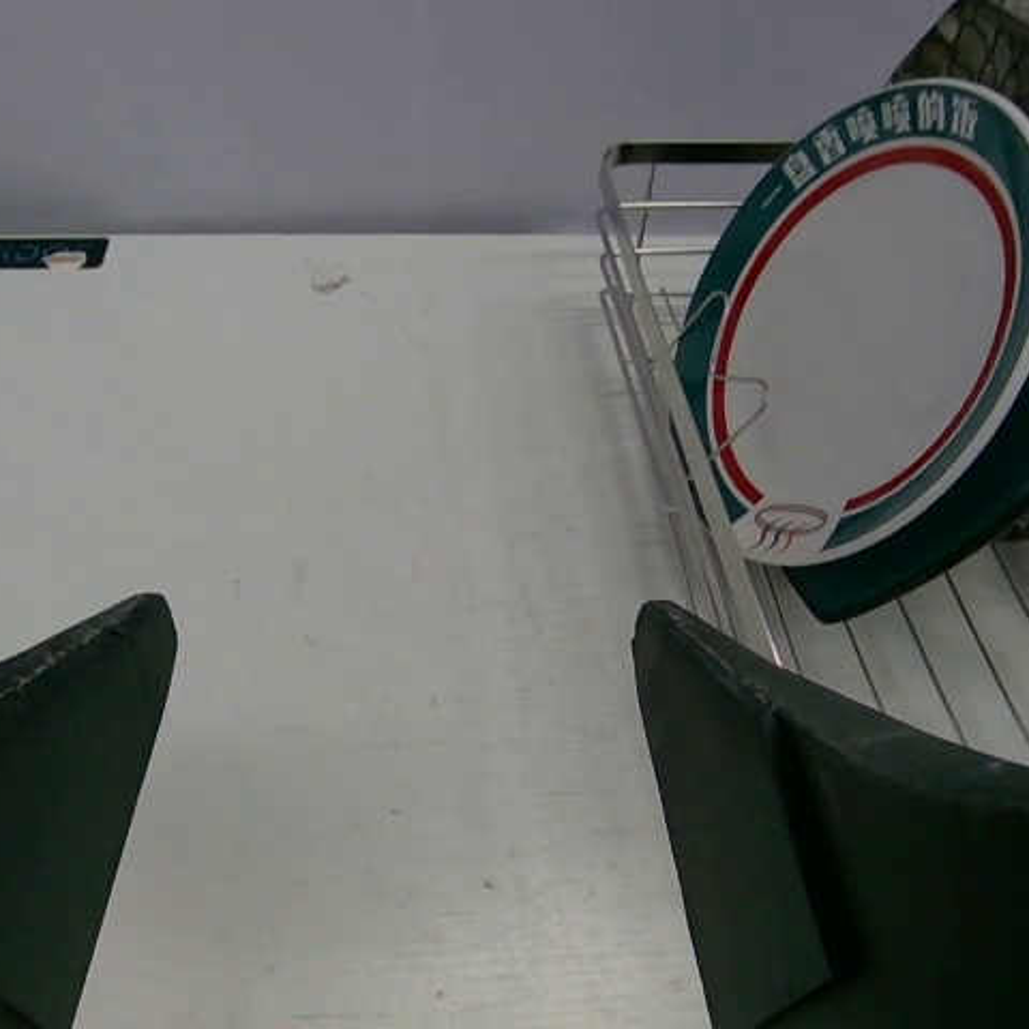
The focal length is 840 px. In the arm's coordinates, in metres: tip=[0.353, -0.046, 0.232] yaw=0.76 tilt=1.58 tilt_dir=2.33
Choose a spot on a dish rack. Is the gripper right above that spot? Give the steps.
Dish rack: pixel (995, 659)
Where the gripper would land: (389, 935)
Offset right in the image ≈ 0.289 m
Offset up in the image ≈ 0.124 m
Image right, in the arm's axes = (cos(yaw), sin(yaw)) = (cos(0.76), sin(0.76)) = (0.725, 0.689)
Image up, in the arm's axes = (-sin(yaw), cos(yaw)) = (-0.689, 0.725)
Move = offset right · image right + offset up · image up = 0.289 · (0.725, 0.689) + 0.124 · (-0.689, 0.725) = (0.124, 0.289) m
Target = tip + move = (0.353, -0.046) + (0.124, 0.289) = (0.477, 0.243) m
Length of the move = √(0.124² + 0.289²) = 0.314 m
Lined up (within 0.02 m)? 0.314 ≥ 0.02, so no
